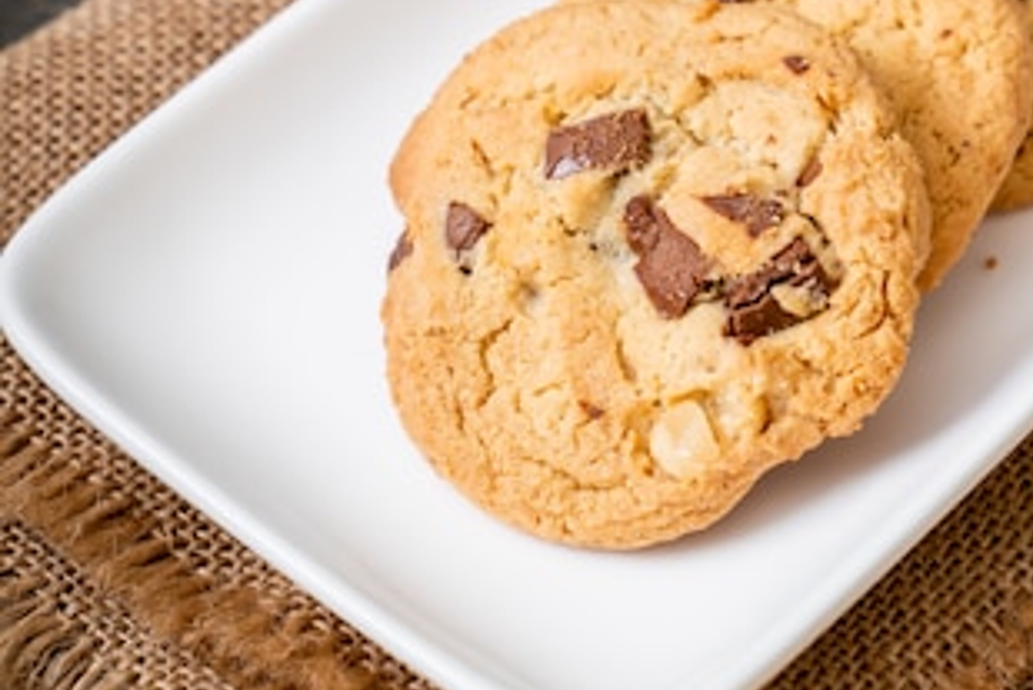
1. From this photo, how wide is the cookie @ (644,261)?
2.8 inches
